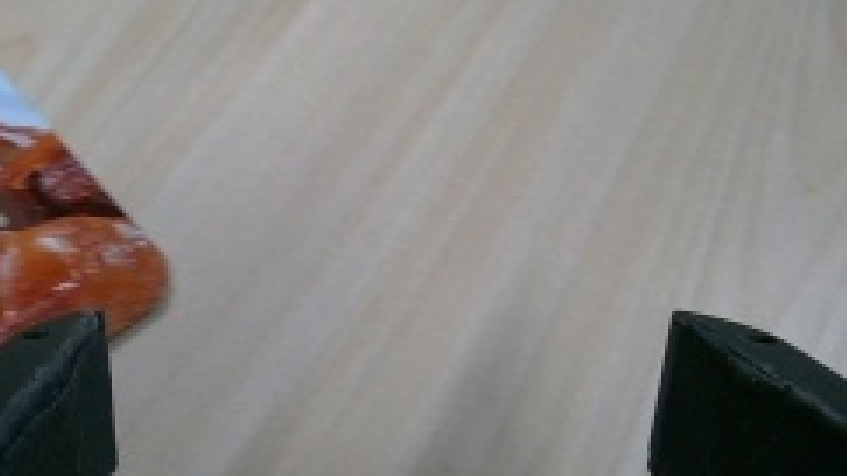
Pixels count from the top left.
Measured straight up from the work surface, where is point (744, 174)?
0.000m.

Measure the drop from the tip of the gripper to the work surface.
0.030m.

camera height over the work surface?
0.137m.

